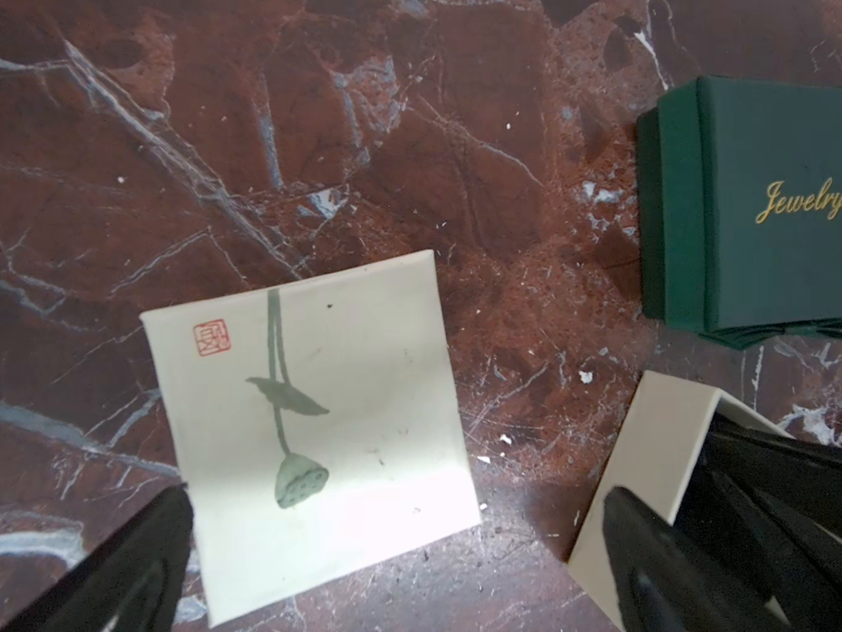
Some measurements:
Operator: To line the hand up with the cream lift-off lid box @ (x=304, y=374), how far left or right, and how far up or down? A rough figure will do.
Robot: 3 cm left; 1 cm up
Operator: To get my fingers lined up with the green Jewelry box @ (x=757, y=156), which way and how far do I move sideways? A rough figure will do.
Robot: 13 cm right
Operator: how far away is the green Jewelry box @ (x=757, y=156) from the camera in this shot
A rough figure will do.
Robot: 15 cm
Operator: What's the camera depth reading for the cream lift-off lid box @ (x=304, y=374)? A rough figure will do.
Robot: 12 cm
